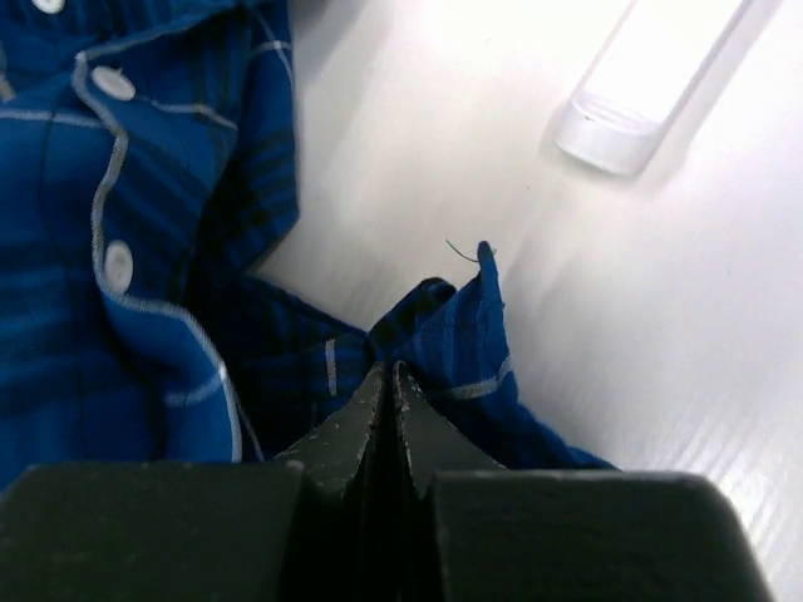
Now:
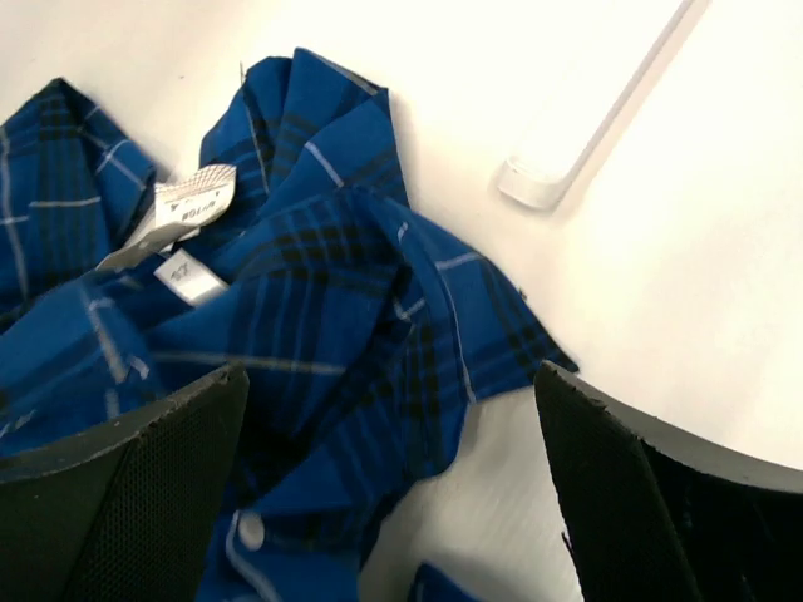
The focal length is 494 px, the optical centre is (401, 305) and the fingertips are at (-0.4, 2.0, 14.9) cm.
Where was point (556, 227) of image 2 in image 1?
[642, 200]
